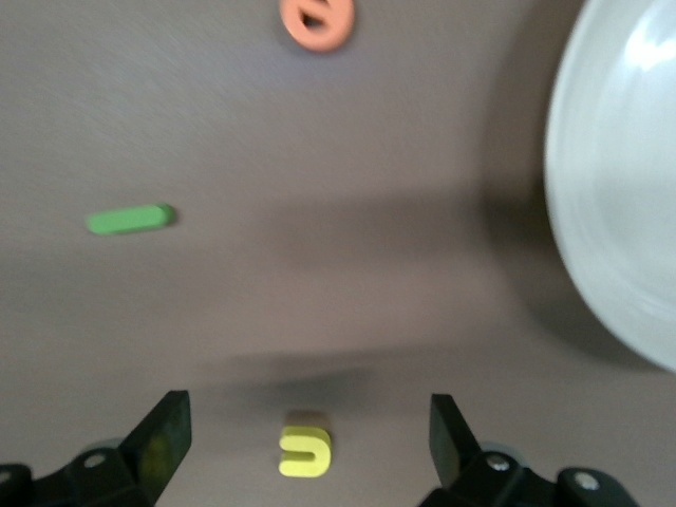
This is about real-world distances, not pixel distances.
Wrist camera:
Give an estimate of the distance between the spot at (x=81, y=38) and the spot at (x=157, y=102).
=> 1.4 inches
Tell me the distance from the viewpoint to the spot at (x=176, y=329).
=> 7.3 inches
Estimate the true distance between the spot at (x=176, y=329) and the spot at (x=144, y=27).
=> 4.9 inches
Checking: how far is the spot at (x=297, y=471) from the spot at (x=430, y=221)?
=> 5.2 inches
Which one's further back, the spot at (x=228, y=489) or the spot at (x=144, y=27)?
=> the spot at (x=228, y=489)
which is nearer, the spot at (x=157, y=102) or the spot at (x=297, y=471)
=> the spot at (x=157, y=102)
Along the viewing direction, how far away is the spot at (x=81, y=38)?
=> 6.1 inches
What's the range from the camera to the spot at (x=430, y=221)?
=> 6.7 inches
